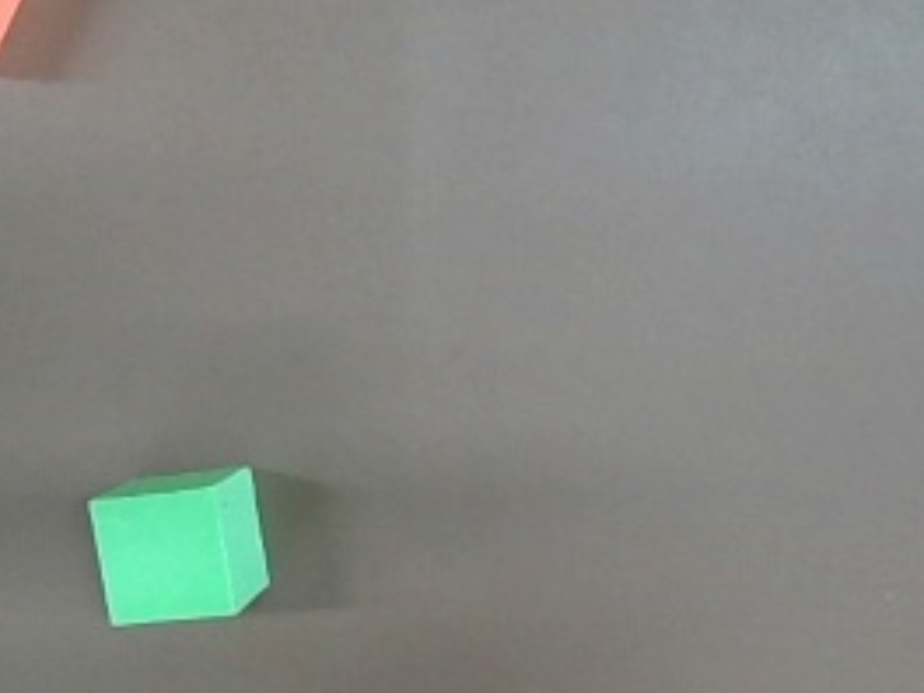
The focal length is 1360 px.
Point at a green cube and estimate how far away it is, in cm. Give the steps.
Position in the image: (176, 533)
Edges: (98, 561), (260, 534)
Size in pixels = sqrt((260 - 98)^2 + (561 - 534)^2) = 164 px
True size ≈ 7.5 cm
Depth = focal length * true size / size in pixels = 1360 * 7.5 / 164 = 62.2 cm
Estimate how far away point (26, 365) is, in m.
0.667
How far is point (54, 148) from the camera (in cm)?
64.6
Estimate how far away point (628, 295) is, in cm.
65.1
